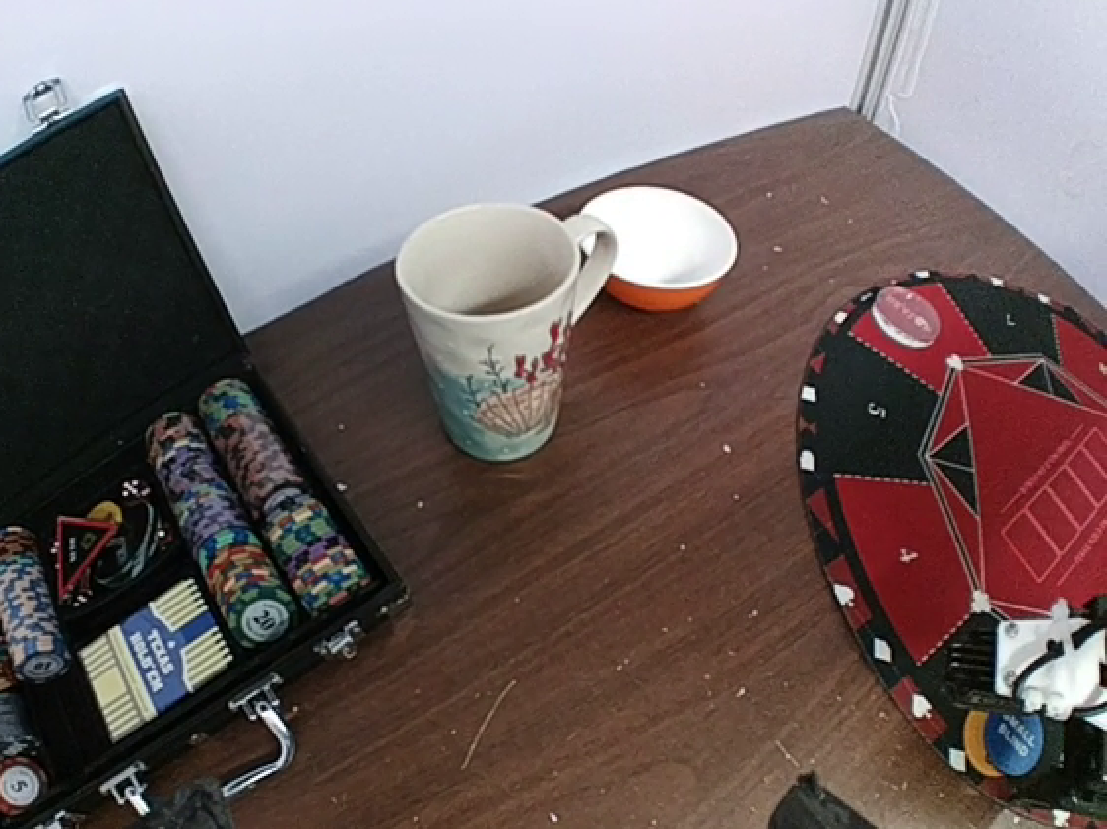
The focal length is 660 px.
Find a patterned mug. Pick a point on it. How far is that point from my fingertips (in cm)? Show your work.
Where the fingertips would meet: at (501, 828), depth ≈ 9.3 cm
Patterned mug: at (493, 329), depth ≈ 30.1 cm
Ahead = object depth − fingertip depth = 30.1 − 9.3 = 20.8 cm
Right of the fingertips ≈ -0.2 cm
Down from the fingertips ≈ -12.7 cm
Distance = √(ahead² + right² + down²) = √(20.8² + (-0.2)² + (-12.7)²) = 24.4 cm
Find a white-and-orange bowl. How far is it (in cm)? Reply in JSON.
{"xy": [658, 243], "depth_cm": 48.1}
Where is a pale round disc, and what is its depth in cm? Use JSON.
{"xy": [907, 314], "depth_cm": 45.5}
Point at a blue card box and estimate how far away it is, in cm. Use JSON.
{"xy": [156, 652], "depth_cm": 33.9}
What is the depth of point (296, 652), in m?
0.329
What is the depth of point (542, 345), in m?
0.323
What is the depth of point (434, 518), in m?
0.400
